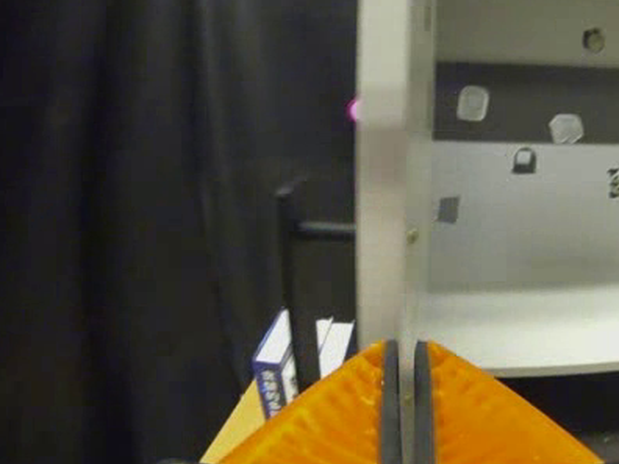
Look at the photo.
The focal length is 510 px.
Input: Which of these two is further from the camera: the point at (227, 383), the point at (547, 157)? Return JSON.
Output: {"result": "point at (227, 383)"}
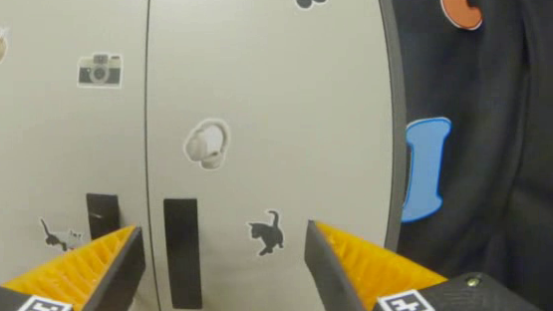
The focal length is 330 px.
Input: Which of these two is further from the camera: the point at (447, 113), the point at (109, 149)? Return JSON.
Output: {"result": "point at (447, 113)"}
